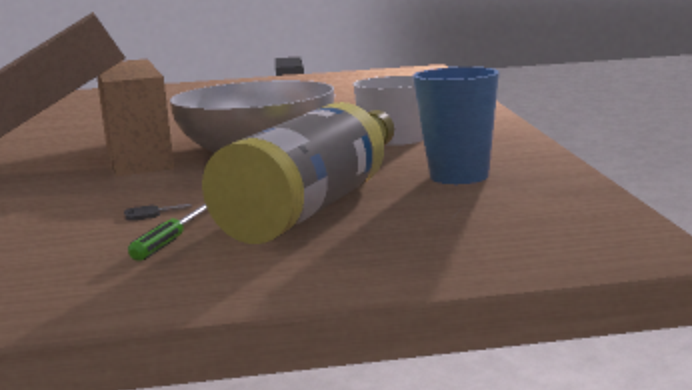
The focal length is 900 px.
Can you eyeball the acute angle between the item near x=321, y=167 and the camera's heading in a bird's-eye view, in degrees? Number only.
27
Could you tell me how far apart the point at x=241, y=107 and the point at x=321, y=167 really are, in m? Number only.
0.32
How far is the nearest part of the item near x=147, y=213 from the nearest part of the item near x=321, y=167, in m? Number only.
0.06
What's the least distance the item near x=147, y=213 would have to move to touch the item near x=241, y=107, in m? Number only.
0.11
